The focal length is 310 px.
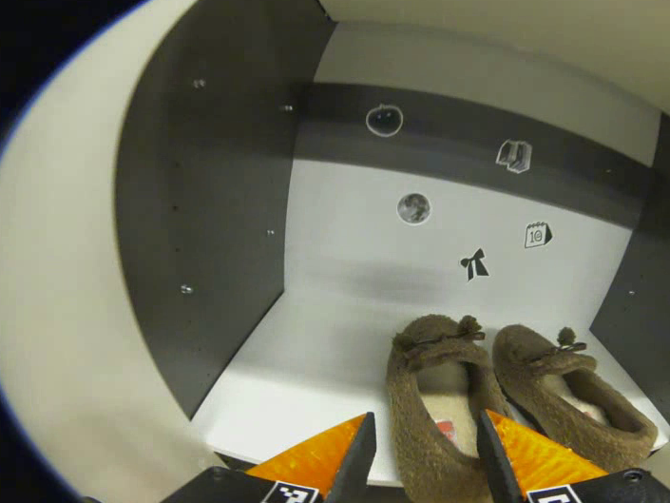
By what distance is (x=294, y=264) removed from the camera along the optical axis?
1.415ft

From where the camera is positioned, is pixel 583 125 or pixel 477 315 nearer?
pixel 583 125

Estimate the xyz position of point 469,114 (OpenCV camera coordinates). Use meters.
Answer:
(0.137, -0.184, 0.292)

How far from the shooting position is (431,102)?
0.980ft

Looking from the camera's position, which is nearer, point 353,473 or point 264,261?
point 353,473

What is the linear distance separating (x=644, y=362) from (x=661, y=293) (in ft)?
0.34

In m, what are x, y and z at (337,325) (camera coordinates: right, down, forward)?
(0.001, 0.103, 0.370)

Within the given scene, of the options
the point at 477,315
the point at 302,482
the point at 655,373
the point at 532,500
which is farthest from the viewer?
the point at 477,315

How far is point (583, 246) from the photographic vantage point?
0.31 meters

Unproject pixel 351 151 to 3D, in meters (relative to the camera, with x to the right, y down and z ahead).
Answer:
(0.012, -0.134, 0.348)

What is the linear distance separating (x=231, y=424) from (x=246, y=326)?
136 mm

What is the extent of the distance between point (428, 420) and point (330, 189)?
0.31 m

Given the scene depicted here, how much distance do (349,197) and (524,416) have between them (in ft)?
1.09

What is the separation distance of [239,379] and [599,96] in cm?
54.3

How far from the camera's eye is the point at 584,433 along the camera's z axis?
10.9cm

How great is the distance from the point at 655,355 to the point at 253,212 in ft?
1.61

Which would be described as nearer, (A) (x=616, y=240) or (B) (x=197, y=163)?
(B) (x=197, y=163)

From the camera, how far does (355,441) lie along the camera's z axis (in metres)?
0.10

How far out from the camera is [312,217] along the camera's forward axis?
1.301ft

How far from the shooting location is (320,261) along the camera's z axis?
0.42 m

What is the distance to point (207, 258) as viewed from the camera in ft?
0.78

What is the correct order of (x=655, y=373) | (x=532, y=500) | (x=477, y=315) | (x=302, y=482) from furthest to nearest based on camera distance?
1. (x=477, y=315)
2. (x=655, y=373)
3. (x=302, y=482)
4. (x=532, y=500)

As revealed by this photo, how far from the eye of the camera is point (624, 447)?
0.08m
